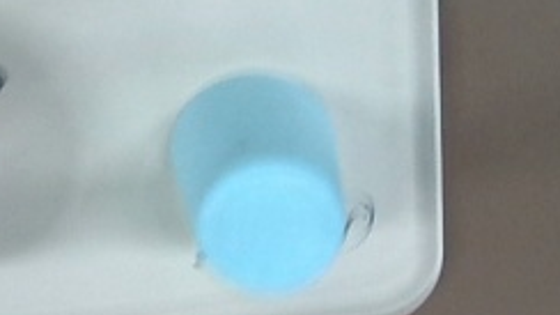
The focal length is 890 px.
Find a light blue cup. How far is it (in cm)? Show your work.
Location: (255, 159)
Endpoints: (187, 208), (336, 161)
Apparent size = sqrt((336 - 187)^2 + (208 - 161)^2) = 156 px
True size ≈ 6.1 cm
Distance from the camera = focal length * true size / apparent size = 890 * 6.1 / 156 = 34.8 cm
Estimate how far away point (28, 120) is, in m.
0.395
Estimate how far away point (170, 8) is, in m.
0.378
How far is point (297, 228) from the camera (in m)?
0.324
